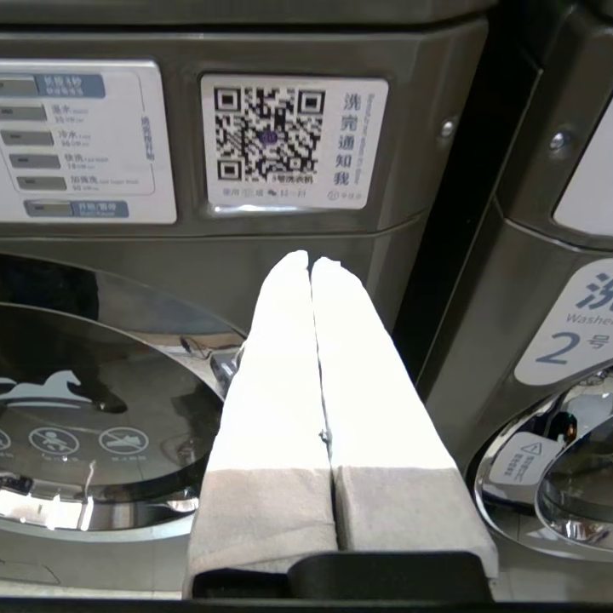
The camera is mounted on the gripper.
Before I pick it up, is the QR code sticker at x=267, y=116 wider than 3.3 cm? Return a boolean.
True
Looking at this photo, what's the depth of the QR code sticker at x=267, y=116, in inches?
12.0
